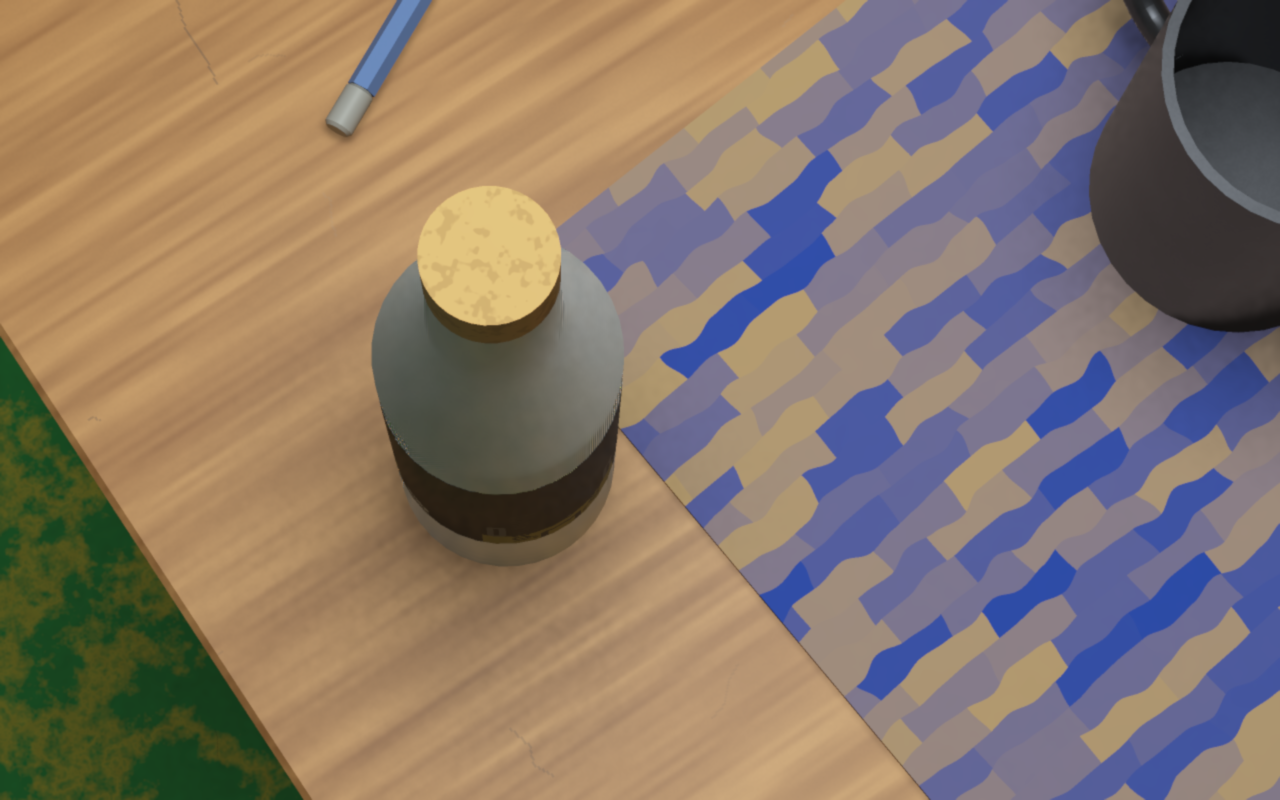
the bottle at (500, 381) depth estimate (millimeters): 706
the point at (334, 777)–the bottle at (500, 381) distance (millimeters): 199
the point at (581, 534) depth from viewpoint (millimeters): 878
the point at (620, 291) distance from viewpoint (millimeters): 894
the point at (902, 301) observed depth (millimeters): 895
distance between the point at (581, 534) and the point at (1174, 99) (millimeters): 206
